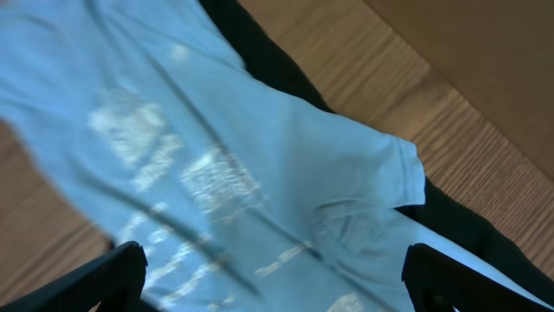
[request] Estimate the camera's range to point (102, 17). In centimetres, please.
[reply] Point (102, 17) sits about 24.3 cm away.
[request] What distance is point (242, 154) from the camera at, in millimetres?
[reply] Looks like 235 mm.
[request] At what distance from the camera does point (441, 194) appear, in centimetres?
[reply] Estimated at 25.0 cm.
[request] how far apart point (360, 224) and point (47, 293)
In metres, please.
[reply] Around 0.213 m.
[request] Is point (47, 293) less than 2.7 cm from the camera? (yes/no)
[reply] no
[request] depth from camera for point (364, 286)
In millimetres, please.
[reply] Approximately 231 mm.
